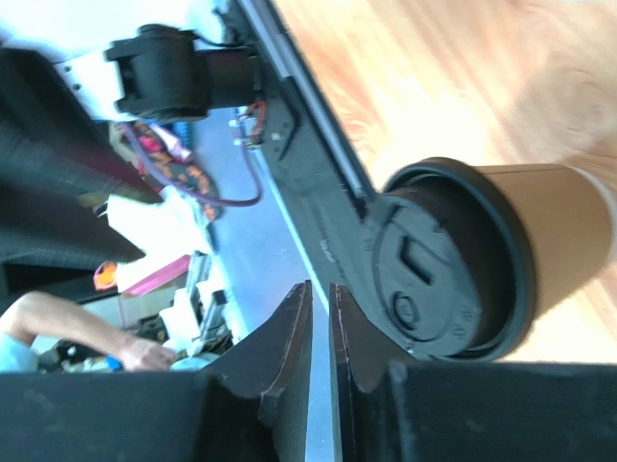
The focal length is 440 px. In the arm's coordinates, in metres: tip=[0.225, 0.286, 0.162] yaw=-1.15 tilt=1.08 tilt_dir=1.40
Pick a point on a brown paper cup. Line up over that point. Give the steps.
Brown paper cup: pixel (564, 203)
Where the gripper would land: (416, 262)
Error right in the picture ≈ 0.023 m
Error up in the picture ≈ 0.020 m
Picture right, in the arm's axes = (cos(yaw), sin(yaw)) = (cos(-1.15), sin(-1.15)) = (0.408, -0.913)
Picture up, in the arm's axes = (-sin(yaw), cos(yaw)) = (0.913, 0.408)
Move = error right · picture right + error up · picture up = 0.023 · (0.408, -0.913) + 0.020 · (0.913, 0.408) = (0.028, -0.013) m
Goal = tip + move = (0.225, 0.286) + (0.028, -0.013) = (0.253, 0.273) m
Length of the move = √(0.028² + (-0.013)²) = 0.031 m
Lined up already (within 0.02 m)? 0.031 ≥ 0.02, so no
